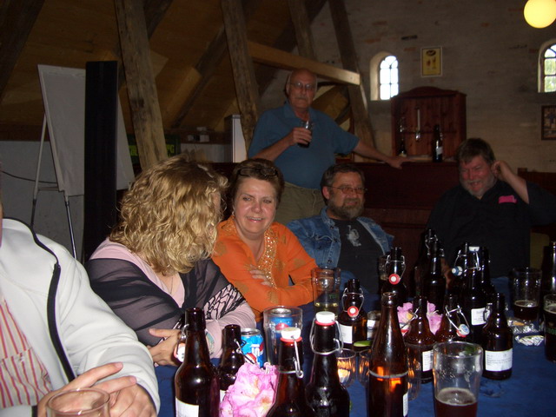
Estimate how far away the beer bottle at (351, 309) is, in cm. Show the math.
Opposite edges: (350, 278), (352, 347)
Physical size ≈ 17.2 cm
Size in the image = √((352 − 350)² + (347 − 278)²) = 69 px
Focal length ≈ 560 px
Distance from the camera = focal length × physical size ÷ size in the image = 560 × 17.2 ÷ 69 = 139.6 cm
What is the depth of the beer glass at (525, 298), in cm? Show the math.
Opposite edges: (526, 267), (524, 321)
Physical size ≈ 15.8 cm
Size in the image = √((526 − 524)² + (321 − 267)²) = 54 px
Distance from the camera = focal length × physical size ÷ size in the image = 560 × 15.8 ÷ 54 = 163.9 cm
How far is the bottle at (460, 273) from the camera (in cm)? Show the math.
Opposite edges: (468, 243), (453, 293)
Physical size ≈ 16.0 cm
Size in the image = √((468 − 453)² + (293 − 243)²) = 52 px
Distance from the camera = focal length × physical size ÷ size in the image = 560 × 16.0 ÷ 52 = 172.3 cm
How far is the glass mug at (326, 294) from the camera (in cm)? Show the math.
Opposite edges: (326, 268), (325, 310)
Physical size ≈ 12.4 cm
Size in the image = √((326 − 325)² + (310 − 268)²) = 42 px
Distance from the camera = focal length × physical size ÷ size in the image = 560 × 12.4 ÷ 42 = 165.3 cm
